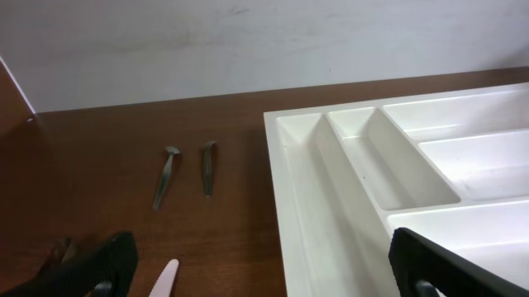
Tell me the along-axis distance from the gripper's tips to the white tray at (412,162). Answer in a sentence. -> Along the gripper's pointing direction, the white tray lies ahead of the fingertips by 21.2 cm.
Would lining up on the white tray mean heading right? -> Yes
